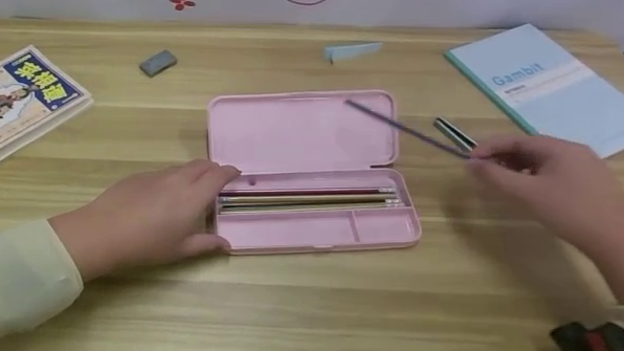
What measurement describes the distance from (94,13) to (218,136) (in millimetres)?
294

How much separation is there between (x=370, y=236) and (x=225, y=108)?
200 mm

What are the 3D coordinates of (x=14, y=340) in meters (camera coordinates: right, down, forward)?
(-0.257, 0.163, 0.419)

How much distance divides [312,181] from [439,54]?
28.1cm

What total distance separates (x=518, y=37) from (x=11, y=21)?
0.69 meters

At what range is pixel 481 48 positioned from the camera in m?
0.70

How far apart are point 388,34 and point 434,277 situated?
354 mm

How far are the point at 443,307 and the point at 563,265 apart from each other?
13.6 centimetres

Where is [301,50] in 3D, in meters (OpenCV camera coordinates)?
(-0.011, -0.181, 0.652)

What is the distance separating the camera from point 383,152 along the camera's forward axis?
574 mm

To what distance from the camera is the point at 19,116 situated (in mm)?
512

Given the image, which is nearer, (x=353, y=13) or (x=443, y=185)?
(x=443, y=185)

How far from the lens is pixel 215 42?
0.63 m

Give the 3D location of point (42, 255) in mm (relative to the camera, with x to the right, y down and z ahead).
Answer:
(-192, 67, 341)

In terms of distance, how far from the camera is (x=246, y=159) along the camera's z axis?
1.771 ft

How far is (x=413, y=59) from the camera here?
2.226 ft

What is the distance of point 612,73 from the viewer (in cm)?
72.5

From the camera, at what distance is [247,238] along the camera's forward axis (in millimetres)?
502

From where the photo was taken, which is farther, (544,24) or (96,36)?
(544,24)

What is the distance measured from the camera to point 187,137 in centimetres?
55.4
